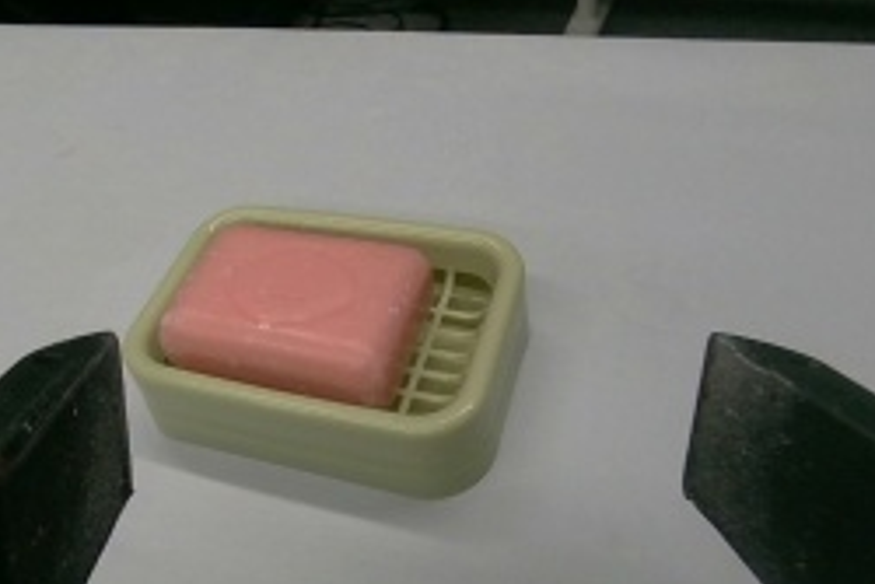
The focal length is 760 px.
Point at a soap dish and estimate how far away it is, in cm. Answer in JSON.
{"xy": [411, 445], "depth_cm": 21.4}
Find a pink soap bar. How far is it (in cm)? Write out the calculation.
Position in the image: (292, 316)
Edges: (181, 287), (415, 331)
Size in pixels = √((415 - 181)² + (331 - 287)²) = 238 px
Actual size ≈ 7.6 cm
Depth = focal length × actual size / size in pixels = 760 × 7.6 / 238 = 24.3 cm
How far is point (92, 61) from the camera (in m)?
0.450
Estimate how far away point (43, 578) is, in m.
0.075
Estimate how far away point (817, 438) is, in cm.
7.8
